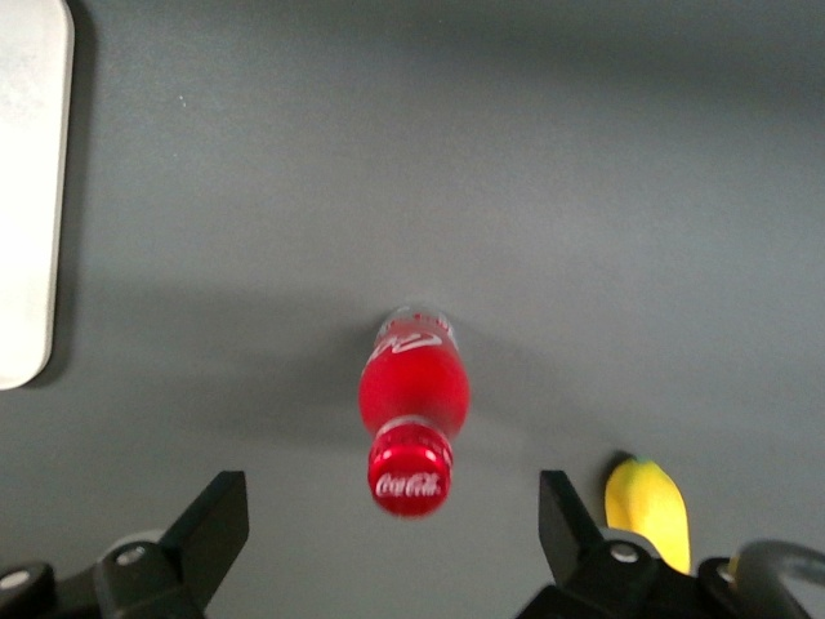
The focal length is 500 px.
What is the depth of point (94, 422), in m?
0.34
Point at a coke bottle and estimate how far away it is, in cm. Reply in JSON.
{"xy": [414, 393], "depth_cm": 19.6}
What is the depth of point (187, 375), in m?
0.33
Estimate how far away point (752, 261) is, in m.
0.32
